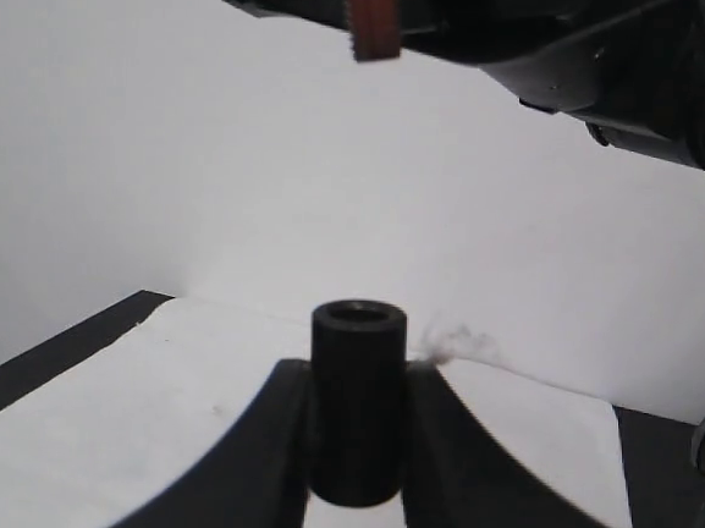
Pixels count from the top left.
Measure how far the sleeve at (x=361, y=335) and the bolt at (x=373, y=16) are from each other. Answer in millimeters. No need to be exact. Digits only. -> 52
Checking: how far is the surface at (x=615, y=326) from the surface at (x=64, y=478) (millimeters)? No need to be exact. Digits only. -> 556
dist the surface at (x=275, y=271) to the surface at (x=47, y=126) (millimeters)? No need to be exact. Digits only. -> 353
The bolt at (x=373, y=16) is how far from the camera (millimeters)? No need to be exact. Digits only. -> 96
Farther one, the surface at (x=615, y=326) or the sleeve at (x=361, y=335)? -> surface at (x=615, y=326)
